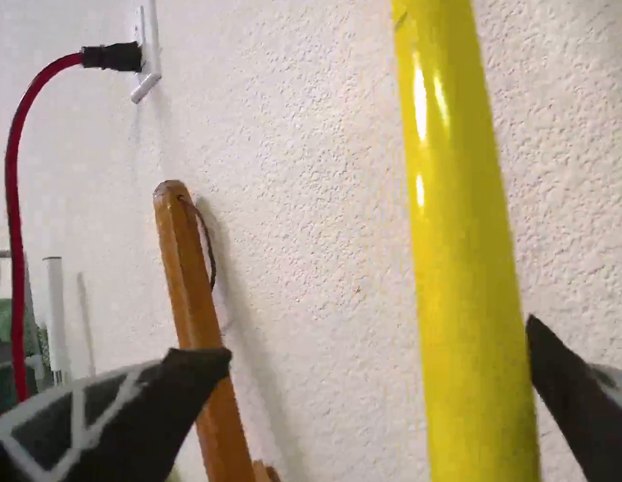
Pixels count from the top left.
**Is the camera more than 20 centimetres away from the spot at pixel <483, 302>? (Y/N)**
N

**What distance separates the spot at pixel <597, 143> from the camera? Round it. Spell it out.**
seventeen centimetres

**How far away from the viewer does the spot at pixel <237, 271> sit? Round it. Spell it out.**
thirty-seven centimetres

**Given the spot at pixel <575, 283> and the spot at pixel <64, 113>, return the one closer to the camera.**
the spot at pixel <575, 283>

